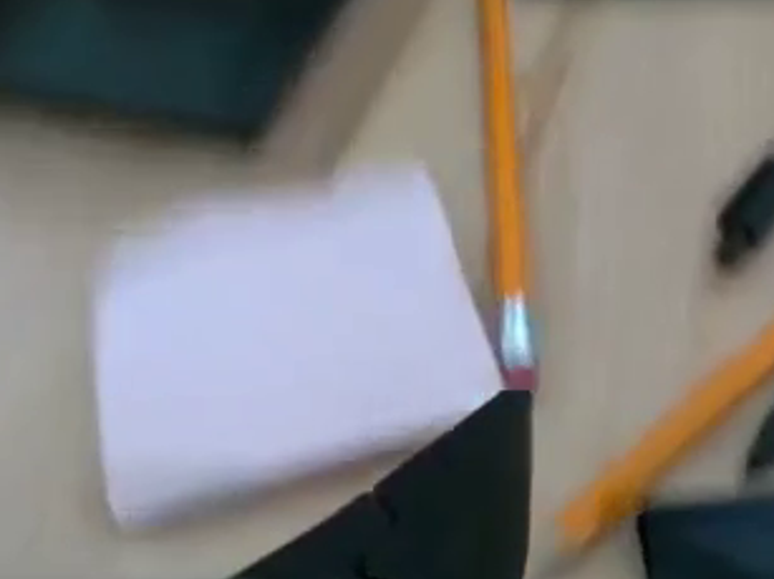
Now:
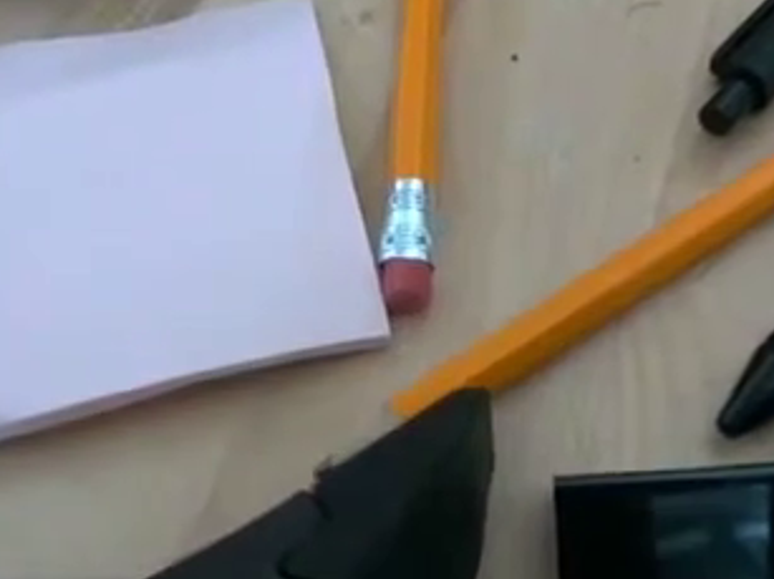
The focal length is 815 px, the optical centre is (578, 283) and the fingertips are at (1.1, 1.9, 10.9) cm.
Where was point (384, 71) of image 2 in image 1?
[483, 214]
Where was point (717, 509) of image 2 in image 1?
[748, 525]
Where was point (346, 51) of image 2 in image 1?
[455, 199]
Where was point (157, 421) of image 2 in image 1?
[360, 476]
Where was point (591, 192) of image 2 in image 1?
[640, 308]
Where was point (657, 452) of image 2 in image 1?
[706, 489]
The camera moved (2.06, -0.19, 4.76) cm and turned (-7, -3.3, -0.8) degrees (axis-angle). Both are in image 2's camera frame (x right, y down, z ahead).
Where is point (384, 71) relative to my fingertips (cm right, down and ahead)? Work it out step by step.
Match in image 1: (483, 214)
Lens distortion: small
Corrected for the turn = (483, 214) rotated by (7, 3.3, 0.8) degrees = (531, 112)
Parallax in x = 531 − 384 = 147 px
Pixels from centre = 531 − 578 = -47 px
Depth = (focal length × move right − pixels from centre × move ahead) ÷ parallax = (815 × 2.06 − (-47) × 4.76) ÷ 147 = (1678.9 − (-223.72)) ÷ 147 = 1902.62 ÷ 147 = 12.9 cm
Right of the camera = (x − centre x) × depth ÷ focal length = (384 − 578) × 12.9 ÷ 815 = -3.1 cm
Down from the camera = (y − centre y) × depth ÷ focal length = (71 − 283) × 12.9 ÷ 815 = -3.4 cm
From the fingertips = (right, down, depth) − fingertips = (-3.1, -3.4, 12.9) − (1.1, 1.9, 10.9) = (-4.2, -5.3, 2.0) cm
Would closing now pinch that exact spot? no
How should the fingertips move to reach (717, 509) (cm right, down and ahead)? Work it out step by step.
Match in image 1: (748, 525)
Lens distortion: small
Corrected for the turn = (748, 525) rotated by (7, 3.3, 0.8) degrees = (789, 425)
Parallax in y = 425 − 509 = -84 px
Pixels from centre = 425 − 283 = 142 px
Depth = (focal length × move down − pixels from centre × move ahead) ÷ parallax = (815 × (-0.19) − 142 × 4.76) ÷ (-84) = (-154.85 − 675.92) ÷ (-84) = -830.77 ÷ (-84) = 9.9 cm
Right of the camera = (x − centre x) × depth ÷ focal length = (717 − 578) × 9.9 ÷ 815 = 1.7 cm
Down from the camera = (y − centre y) × depth ÷ focal length = (509 − 283) × 9.9 ÷ 815 = 2.7 cm
From the fingertips = (right, down, depth) − fingertips = (1.7, 2.7, 9.9) − (1.1, 1.9, 10.9) = (0.6, 0.8, -1.0) cm
Would closing now pinch that exact spot? yes
